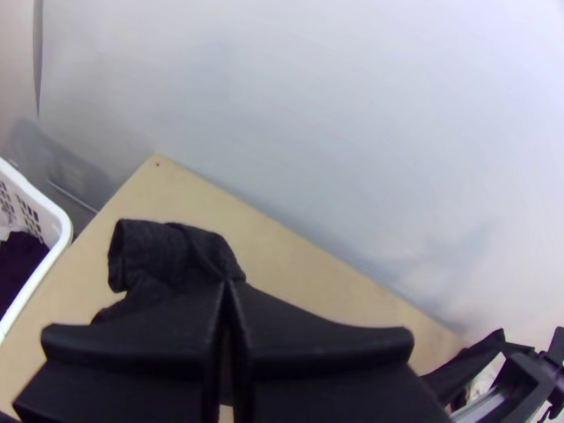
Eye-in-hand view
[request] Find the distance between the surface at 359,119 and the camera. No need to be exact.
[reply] 387 mm.
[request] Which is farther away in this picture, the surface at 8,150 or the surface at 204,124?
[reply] The surface at 8,150.
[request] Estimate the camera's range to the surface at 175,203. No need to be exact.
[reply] 454 mm.
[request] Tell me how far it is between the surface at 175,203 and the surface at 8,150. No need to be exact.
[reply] 824 mm.
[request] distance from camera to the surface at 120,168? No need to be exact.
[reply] 542 mm.
